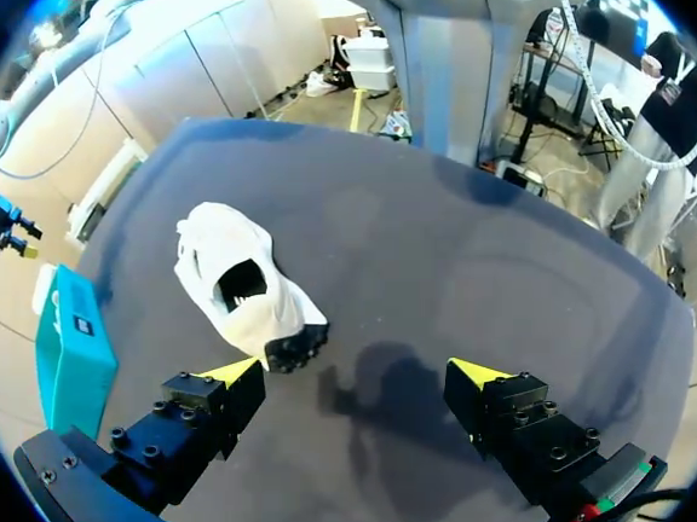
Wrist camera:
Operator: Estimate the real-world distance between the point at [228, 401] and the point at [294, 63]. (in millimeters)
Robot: 2938 mm
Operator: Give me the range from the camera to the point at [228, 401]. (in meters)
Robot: 0.075 m
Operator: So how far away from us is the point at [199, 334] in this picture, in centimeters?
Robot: 31.6 cm
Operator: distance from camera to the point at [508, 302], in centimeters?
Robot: 25.3 cm
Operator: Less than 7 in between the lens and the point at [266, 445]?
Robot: No
